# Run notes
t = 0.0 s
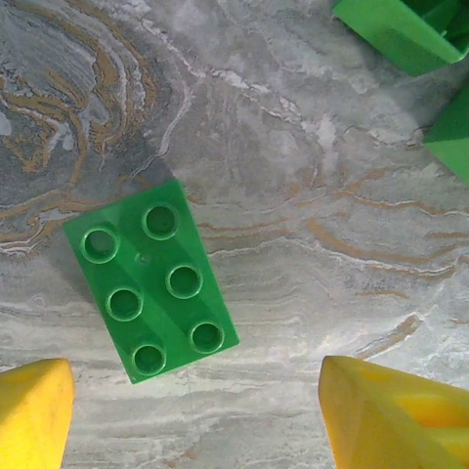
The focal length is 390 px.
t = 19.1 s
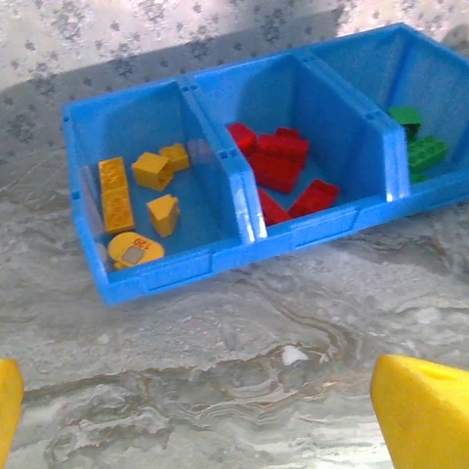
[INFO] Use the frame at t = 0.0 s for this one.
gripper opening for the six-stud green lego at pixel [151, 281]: 31 mm
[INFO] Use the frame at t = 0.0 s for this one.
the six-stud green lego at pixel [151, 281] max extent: 47 mm
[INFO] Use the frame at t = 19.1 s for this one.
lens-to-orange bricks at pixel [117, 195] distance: 473 mm
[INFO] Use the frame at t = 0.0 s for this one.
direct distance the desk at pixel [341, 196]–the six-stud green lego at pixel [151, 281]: 65 mm
